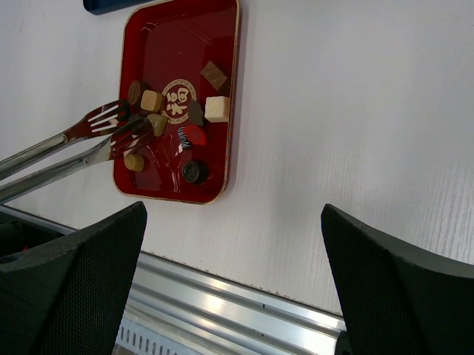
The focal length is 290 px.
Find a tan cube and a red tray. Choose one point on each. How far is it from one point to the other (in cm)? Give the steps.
Tan cube: pixel (152, 99), depth ≈ 35.8 cm
Red tray: pixel (172, 37), depth ≈ 36.4 cm
Offset in the image plane ≈ 8.4 cm
Depth offset = 36.4 − 35.8 = 0.6 cm
Total distance = √(offset in the image plane² + depth offset²) = √(8.4² + 0.6²) = 8.4 cm
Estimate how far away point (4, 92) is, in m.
0.53
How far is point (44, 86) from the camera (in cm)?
47.9
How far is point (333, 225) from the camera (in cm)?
13.3
